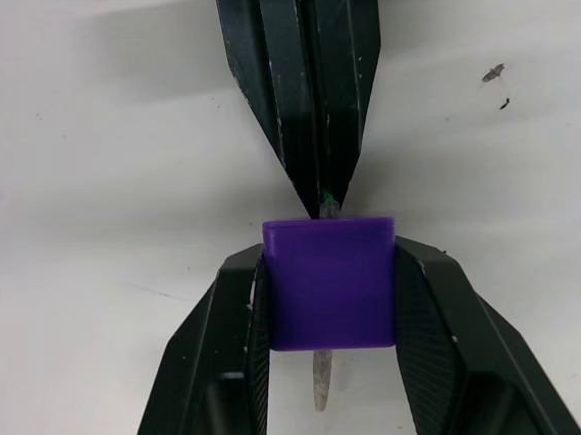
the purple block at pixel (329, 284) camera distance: 8.4 centimetres
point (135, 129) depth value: 11.3 centimetres
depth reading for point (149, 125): 11.3 centimetres
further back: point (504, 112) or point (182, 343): Point (504, 112)
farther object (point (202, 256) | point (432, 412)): Point (202, 256)
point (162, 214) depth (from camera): 11.2 centimetres
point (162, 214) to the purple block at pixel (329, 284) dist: 5.4 centimetres
